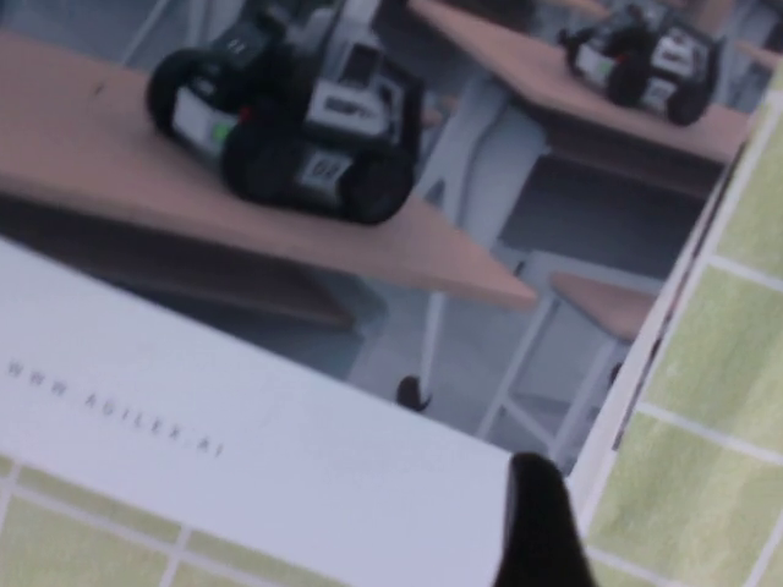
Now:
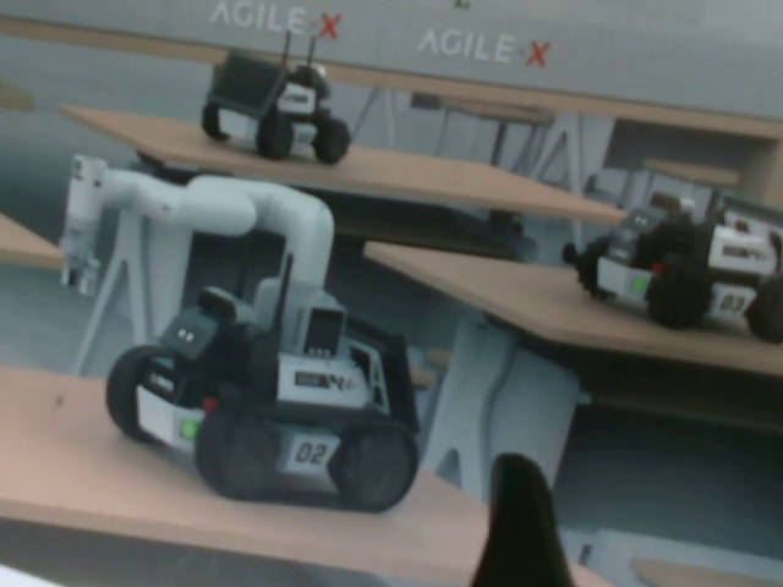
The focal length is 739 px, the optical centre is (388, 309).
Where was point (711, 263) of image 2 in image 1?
[652, 62]
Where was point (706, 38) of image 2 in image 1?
out of view
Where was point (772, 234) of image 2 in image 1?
[695, 49]
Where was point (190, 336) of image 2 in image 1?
[240, 47]
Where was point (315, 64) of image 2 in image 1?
out of view
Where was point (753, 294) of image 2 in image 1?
[673, 88]
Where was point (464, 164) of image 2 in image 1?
out of view
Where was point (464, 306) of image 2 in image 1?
[472, 63]
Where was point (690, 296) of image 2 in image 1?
[637, 83]
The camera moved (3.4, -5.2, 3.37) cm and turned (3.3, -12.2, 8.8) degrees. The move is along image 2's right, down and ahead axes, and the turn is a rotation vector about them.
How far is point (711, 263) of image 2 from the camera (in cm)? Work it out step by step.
In image 1: (652, 62)
Lens distortion: small
Without the rotation = (652, 62) rotated by (-3.3, 12.2, -8.8) degrees = (796, 33)
Parallax in y = 33 - 263 = -230 px
Pixels from centre = 33 - 309 = -276 px
Depth = (focal length * move down - pixels from centre * move ahead) / parallax = (739 * (-5.2) - (-276) * 3.37) / (-230) = (-3842.8 - (-930.12)) / (-230) = -2912.68 / (-230) = 12.7 cm
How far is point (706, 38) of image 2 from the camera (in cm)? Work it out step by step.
In image 1: out of view, so can't triangulate
Depth by eye ~ 12.6 cm
